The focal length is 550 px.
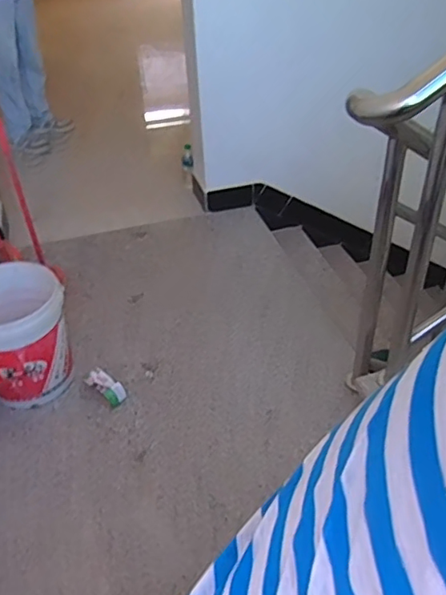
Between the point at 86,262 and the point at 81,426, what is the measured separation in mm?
804

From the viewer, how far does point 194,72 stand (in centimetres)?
225.6

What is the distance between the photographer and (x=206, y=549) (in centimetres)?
134.8

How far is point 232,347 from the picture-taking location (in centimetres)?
187.5

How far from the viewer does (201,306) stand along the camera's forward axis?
205.4 cm

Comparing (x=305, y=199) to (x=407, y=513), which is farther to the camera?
(x=305, y=199)

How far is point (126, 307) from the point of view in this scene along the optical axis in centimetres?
202.5

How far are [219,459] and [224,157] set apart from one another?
1427 millimetres

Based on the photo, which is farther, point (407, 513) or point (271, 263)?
point (271, 263)

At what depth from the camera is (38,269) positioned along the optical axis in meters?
1.711

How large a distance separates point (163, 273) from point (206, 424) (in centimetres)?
76.0

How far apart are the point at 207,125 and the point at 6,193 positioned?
91.5 centimetres

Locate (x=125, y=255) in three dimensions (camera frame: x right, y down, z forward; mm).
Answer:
(-404, -174, 2279)

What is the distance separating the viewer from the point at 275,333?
1916 millimetres

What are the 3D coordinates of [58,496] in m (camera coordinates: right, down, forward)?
(-0.428, 0.514, 1.472)

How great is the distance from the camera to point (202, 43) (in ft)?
7.229

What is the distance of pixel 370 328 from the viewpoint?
163.5 cm

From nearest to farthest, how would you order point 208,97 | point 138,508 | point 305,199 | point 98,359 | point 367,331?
point 138,508
point 367,331
point 98,359
point 208,97
point 305,199

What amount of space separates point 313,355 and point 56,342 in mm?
819

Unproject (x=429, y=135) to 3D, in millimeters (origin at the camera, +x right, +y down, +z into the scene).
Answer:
(456, -357, 1181)

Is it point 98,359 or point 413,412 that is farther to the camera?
point 98,359

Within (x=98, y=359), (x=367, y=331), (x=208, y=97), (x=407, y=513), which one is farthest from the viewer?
(x=208, y=97)

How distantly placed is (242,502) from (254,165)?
1.572m
